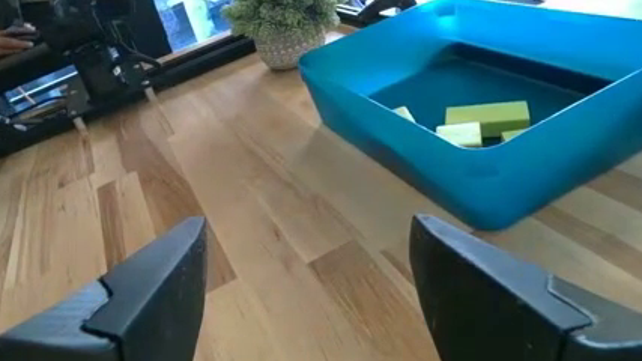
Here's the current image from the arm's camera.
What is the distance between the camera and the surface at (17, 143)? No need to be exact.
25 in

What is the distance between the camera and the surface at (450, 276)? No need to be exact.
4 in

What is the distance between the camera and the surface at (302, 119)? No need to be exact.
20 in

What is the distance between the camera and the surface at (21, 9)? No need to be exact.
18 in

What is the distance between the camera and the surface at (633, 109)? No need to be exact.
13 in

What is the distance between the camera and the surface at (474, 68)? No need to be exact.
20 in

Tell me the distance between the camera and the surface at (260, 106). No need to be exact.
22 in

